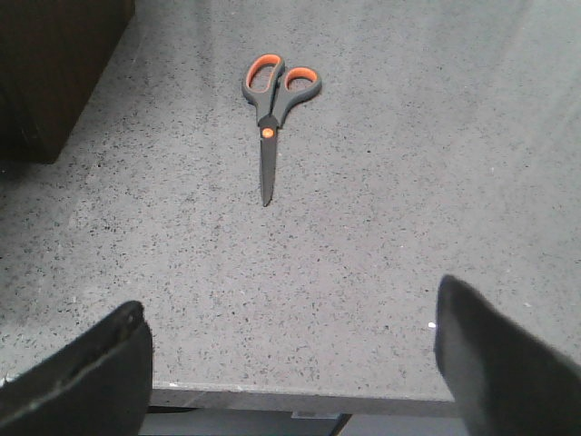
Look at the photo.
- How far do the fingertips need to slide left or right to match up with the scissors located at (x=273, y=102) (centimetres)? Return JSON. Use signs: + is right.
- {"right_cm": -1.9}
